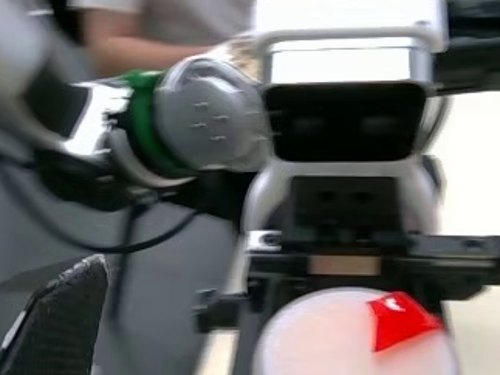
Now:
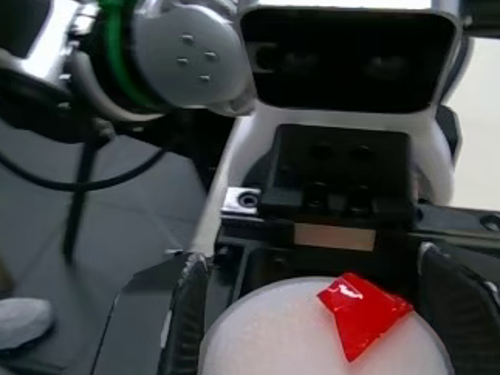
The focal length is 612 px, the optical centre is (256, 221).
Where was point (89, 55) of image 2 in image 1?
[125, 130]
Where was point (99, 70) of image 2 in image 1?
[134, 143]
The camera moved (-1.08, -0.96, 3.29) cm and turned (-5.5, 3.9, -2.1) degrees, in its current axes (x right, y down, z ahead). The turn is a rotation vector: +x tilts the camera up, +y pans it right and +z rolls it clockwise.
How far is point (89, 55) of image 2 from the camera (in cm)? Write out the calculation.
Match in image 1: (125, 130)
Lens distortion: small
With the camera's turn undone = (125, 130) rotated by (5.5, -3.9, 2.1) degrees = (82, 61)
Disparity in x = 82 - 89 = -7 px, too small to triangulate
Depth ≈ 28.5 cm
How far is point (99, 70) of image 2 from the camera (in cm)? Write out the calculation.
Match in image 1: (134, 143)
Lens distortion: small
With the camera's turn undone = (134, 143) rotated by (5.5, -3.9, 2.1) degrees = (92, 75)
Disparity in x = 92 - 99 = -7 px, too small to triangulate
Depth ≈ 28.6 cm
